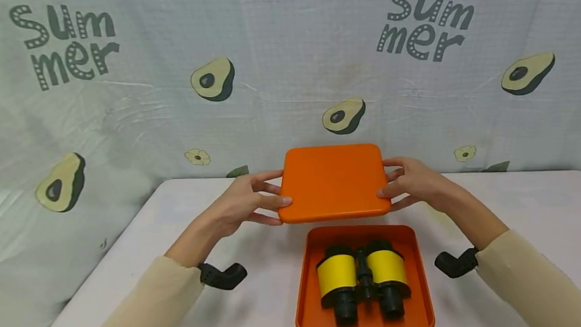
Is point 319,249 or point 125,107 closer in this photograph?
point 319,249

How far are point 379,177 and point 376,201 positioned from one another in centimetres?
5.6

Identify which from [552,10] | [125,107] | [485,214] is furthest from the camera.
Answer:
[125,107]

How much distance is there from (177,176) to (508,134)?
0.753 metres

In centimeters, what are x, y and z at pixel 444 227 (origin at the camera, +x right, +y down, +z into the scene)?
(28.8, 13.6, 58.5)

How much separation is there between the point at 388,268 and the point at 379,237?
0.060 meters

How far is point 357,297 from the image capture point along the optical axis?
472mm

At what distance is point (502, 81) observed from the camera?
0.558 metres

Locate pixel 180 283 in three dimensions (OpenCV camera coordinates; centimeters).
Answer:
(-12.7, 15.5, 43.2)

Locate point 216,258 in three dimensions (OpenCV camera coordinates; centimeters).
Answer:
(-12.2, 17.7, 60.3)

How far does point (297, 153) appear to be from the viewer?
0.615 metres

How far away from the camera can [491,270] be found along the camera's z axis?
0.364 m

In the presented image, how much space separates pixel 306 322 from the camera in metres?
0.503

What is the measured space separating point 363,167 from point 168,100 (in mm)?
412

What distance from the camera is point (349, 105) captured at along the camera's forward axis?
64.6cm

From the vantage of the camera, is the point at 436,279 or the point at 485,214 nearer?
the point at 485,214

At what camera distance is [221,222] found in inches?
18.68

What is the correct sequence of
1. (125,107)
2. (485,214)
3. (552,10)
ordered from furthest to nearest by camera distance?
(125,107) > (552,10) > (485,214)

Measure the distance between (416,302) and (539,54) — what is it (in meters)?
0.528

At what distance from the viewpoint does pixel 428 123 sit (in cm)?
64.1

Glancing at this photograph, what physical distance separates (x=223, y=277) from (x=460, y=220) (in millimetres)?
323

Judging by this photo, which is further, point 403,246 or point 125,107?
point 125,107

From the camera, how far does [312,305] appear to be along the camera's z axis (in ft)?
1.696
